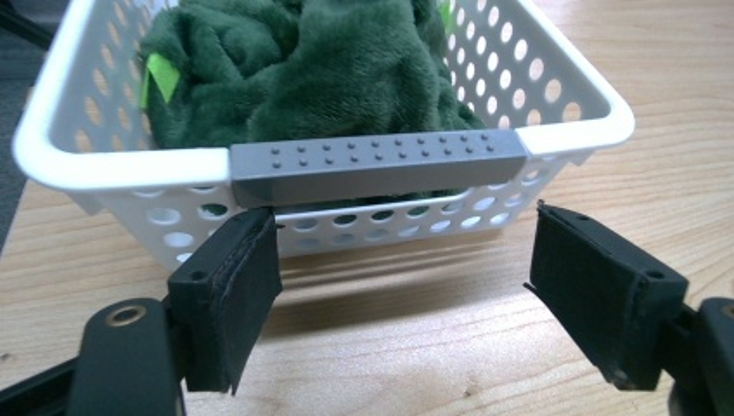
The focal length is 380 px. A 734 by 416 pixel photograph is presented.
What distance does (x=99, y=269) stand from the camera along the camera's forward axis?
5.85 inches

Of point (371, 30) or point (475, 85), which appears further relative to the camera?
point (475, 85)

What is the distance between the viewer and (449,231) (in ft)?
0.557

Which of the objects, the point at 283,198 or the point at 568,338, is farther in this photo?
the point at 568,338

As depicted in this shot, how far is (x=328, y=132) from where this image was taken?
117mm

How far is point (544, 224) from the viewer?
0.314ft

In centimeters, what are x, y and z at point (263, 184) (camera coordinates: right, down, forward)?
(-2.6, -0.6, 9.4)

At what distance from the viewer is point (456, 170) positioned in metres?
0.106

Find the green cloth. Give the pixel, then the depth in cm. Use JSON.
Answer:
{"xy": [303, 70], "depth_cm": 11.0}

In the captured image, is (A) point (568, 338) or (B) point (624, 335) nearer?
(B) point (624, 335)

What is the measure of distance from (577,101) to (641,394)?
11.6 centimetres

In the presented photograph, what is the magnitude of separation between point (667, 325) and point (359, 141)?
0.076 m

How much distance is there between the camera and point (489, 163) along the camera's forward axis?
0.350ft

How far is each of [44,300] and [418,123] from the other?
151 mm

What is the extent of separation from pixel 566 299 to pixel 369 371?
3.10 inches

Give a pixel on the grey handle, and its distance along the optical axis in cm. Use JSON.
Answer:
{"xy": [378, 163], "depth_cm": 9.8}

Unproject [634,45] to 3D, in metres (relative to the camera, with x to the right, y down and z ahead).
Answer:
(0.222, -0.135, 0.310)

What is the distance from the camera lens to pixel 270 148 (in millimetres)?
96

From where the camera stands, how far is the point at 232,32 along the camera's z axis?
176mm
